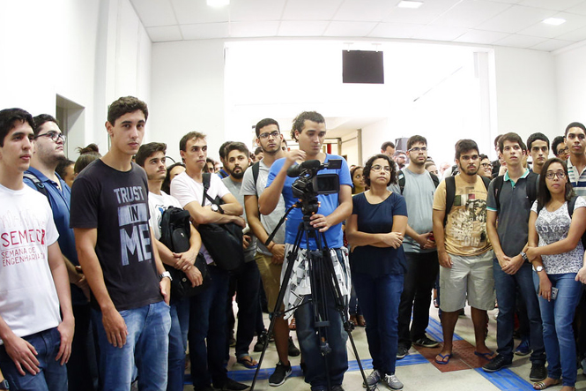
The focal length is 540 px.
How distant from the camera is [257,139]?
4.27m

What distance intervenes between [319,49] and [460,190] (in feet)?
22.6

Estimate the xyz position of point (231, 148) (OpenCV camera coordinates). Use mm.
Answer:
(-415, -307, 4218)

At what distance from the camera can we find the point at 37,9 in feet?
13.9

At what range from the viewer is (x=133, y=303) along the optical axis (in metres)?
2.51

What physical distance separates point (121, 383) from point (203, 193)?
5.08 feet

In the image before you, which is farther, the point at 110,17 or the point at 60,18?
the point at 110,17

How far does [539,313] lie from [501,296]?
1.05ft

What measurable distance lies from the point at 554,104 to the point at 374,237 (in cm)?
817

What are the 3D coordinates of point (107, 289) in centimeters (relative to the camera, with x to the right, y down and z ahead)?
(-78, 43, 249)

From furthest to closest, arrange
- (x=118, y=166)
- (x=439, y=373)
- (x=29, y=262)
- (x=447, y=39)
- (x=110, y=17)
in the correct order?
(x=447, y=39) → (x=110, y=17) → (x=439, y=373) → (x=118, y=166) → (x=29, y=262)

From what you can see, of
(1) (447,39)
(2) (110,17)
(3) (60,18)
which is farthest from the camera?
(1) (447,39)

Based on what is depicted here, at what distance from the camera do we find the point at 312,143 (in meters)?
3.23

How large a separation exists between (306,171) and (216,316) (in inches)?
49.4

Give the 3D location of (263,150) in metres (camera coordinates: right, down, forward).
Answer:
(-0.20, -0.32, 4.44)

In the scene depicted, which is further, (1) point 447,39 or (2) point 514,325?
(1) point 447,39

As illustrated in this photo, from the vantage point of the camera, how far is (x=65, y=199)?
279cm

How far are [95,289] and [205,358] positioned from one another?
1314mm

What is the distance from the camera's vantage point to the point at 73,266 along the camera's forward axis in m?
2.63

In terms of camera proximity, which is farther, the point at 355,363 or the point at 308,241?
the point at 355,363

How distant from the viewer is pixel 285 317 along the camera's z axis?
3336mm

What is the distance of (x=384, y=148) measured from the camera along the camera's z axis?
19.0 feet

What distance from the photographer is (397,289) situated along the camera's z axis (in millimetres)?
3556
